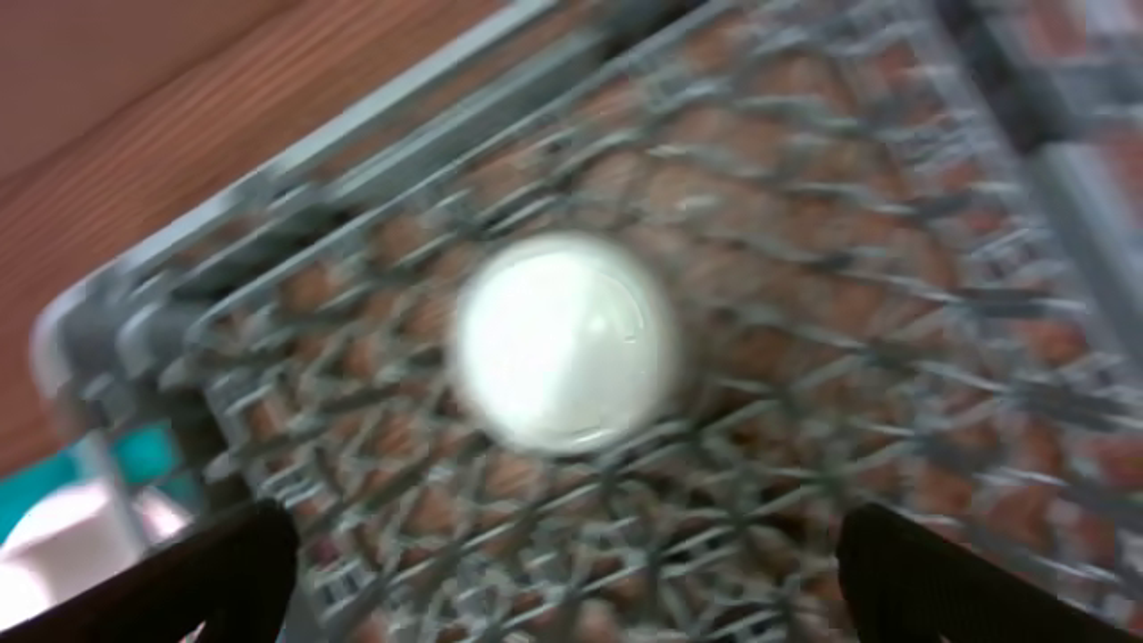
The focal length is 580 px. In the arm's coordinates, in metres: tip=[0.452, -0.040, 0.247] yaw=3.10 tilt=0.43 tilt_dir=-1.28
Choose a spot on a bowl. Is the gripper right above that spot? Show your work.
Bowl: pixel (568, 343)
Spot straight below the gripper: (623, 393)
Error right in the picture ≈ -0.024 m
Error up in the picture ≈ 0.021 m
Picture right, in the arm's axes = (cos(yaw), sin(yaw)) = (cos(3.10), sin(3.10)) = (-0.999, 0.042)
Picture up, in the arm's axes = (-sin(yaw), cos(yaw)) = (-0.042, -0.999)
Move = error right · picture right + error up · picture up = -0.024 · (-0.999, 0.042) + 0.021 · (-0.042, -0.999) = (0.023, -0.022) m
New position = tip + move = (0.452, -0.040) + (0.023, -0.022) = (0.475, -0.062) m
Distance to move = √(0.023² + (-0.022)²) = 0.032 m
Lined up (within 0.02 m)? 0.032 ≥ 0.02, so no
